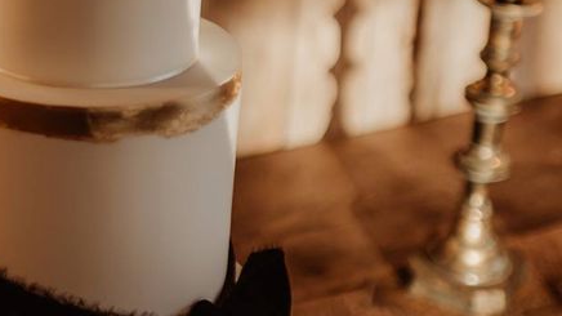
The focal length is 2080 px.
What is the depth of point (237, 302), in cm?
113.0
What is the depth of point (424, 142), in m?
1.748
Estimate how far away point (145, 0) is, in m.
1.057
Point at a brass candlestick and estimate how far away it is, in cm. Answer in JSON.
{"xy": [480, 164], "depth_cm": 145.2}
